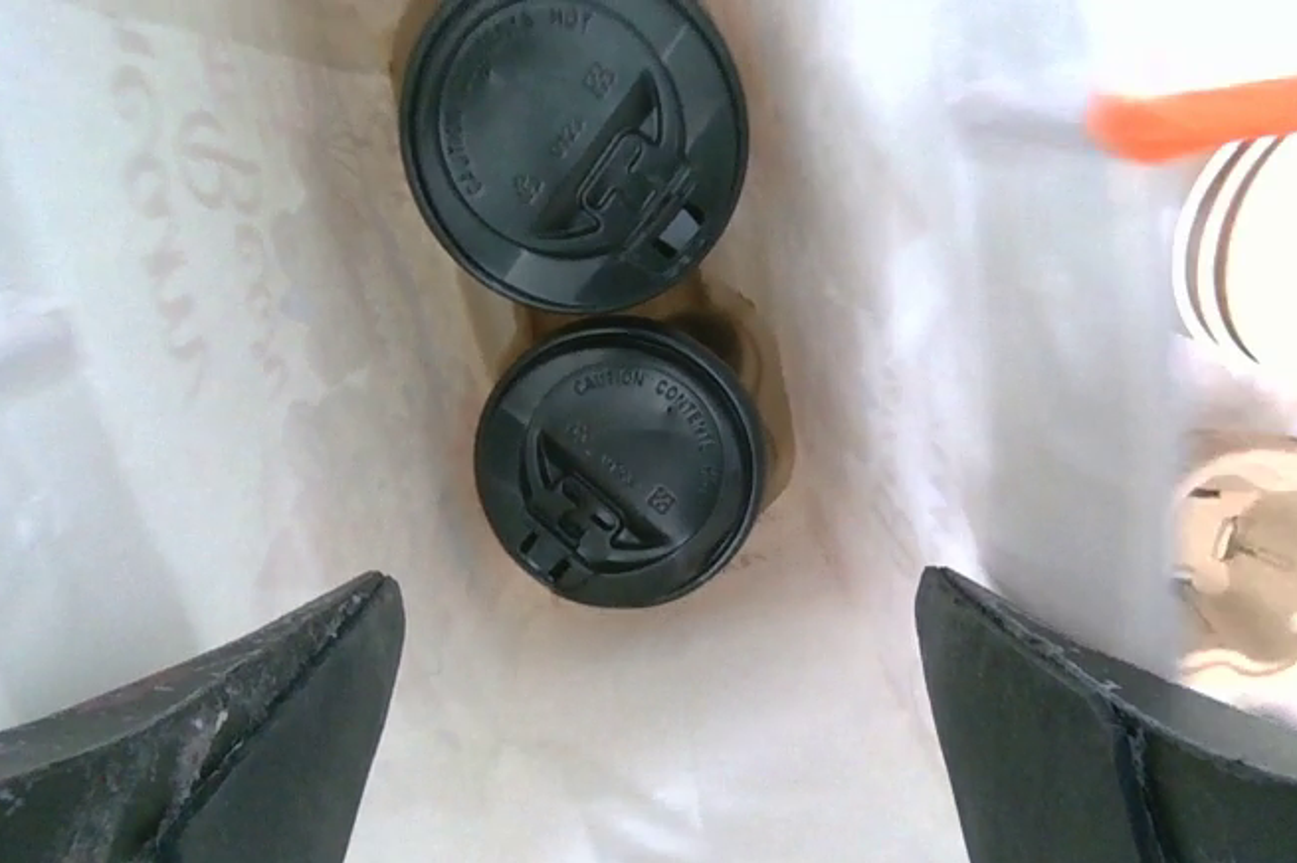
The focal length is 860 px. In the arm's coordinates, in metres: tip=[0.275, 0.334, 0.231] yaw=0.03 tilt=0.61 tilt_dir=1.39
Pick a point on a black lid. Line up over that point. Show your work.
Black lid: at (571, 103)
Where the gripper would land: (622, 450)
Offset right in the picture ~ -0.012 m
Offset up in the picture ~ 0.092 m
Picture right, in the arm's axes = (cos(yaw), sin(yaw)) = (cos(0.03), sin(0.03)) = (1.000, 0.030)
Picture up, in the arm's axes = (-sin(yaw), cos(yaw)) = (-0.030, 1.000)
Move = offset right * picture right + offset up * picture up = -0.012 * (1.000, 0.030) + 0.092 * (-0.030, 1.000) = (-0.015, 0.092) m
Target = tip + move = (0.275, 0.334) + (-0.015, 0.092) = (0.260, 0.426) m
Distance to move = sqrt((-0.015)**2 + 0.092**2) = 0.093 m
Lined up before moving (within 0.02 m)? 0.093 >= 0.02, so no
